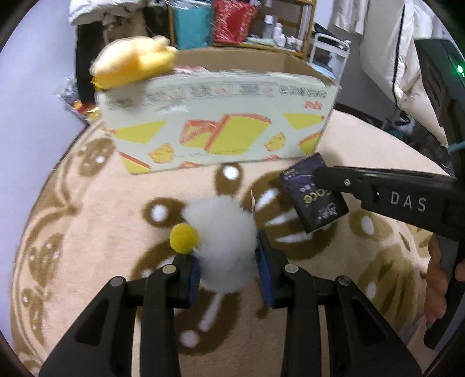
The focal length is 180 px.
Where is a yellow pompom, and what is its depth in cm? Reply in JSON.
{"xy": [184, 238], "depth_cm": 8.7}
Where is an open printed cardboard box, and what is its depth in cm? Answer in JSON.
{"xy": [221, 128], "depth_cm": 16.8}
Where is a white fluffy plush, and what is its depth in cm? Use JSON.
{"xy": [222, 241], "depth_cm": 9.0}
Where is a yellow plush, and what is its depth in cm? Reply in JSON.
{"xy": [131, 62], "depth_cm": 8.4}
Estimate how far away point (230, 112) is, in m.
0.155
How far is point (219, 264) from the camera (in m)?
0.089
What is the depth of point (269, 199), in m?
0.194
